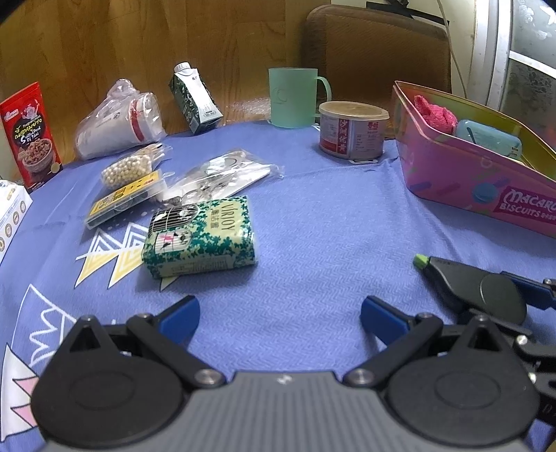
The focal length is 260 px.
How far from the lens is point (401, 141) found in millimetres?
288

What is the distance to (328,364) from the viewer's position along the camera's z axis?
0.399 ft

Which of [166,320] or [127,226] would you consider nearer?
[166,320]

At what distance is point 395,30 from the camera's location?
35.6 centimetres

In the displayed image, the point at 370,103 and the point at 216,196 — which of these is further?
the point at 370,103

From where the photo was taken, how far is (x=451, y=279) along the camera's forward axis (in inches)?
5.50

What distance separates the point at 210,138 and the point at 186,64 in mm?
161

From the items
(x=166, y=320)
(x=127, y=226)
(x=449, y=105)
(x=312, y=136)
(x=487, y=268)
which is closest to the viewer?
(x=166, y=320)

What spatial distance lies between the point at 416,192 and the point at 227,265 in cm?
19.1

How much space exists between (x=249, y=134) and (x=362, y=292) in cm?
29.8

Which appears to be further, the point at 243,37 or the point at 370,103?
the point at 370,103

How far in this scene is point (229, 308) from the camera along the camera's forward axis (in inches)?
5.87

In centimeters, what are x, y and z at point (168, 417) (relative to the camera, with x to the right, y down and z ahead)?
(-2.6, 4.0, 4.3)

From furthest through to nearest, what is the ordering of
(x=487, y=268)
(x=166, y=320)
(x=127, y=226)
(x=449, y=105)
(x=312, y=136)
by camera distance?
(x=449, y=105) → (x=312, y=136) → (x=127, y=226) → (x=487, y=268) → (x=166, y=320)

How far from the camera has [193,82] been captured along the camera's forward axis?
14.15 inches

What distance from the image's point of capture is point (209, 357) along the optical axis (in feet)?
0.41

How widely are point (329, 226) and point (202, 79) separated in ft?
1.19

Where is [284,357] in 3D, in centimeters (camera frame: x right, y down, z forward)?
(0.0, 6.2, 12.6)

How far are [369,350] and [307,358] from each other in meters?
0.03

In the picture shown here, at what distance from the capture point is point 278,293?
6.19 inches

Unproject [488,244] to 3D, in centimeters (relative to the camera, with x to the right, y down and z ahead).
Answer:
(18.4, 0.5, 18.2)

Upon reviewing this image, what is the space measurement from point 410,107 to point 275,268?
0.24m

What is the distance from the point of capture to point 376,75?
0.42m
